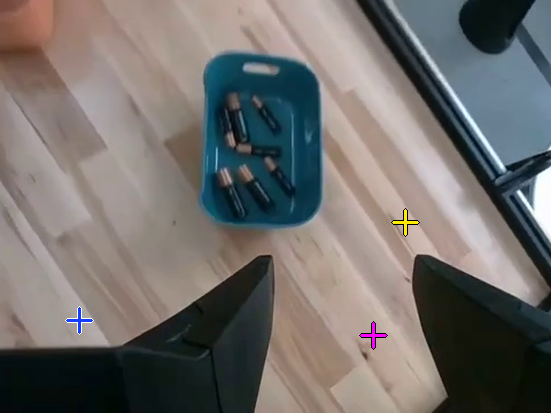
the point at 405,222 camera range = 0.396 m
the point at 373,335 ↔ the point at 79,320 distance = 0.270 m
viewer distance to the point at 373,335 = 0.369 m
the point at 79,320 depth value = 0.335 m
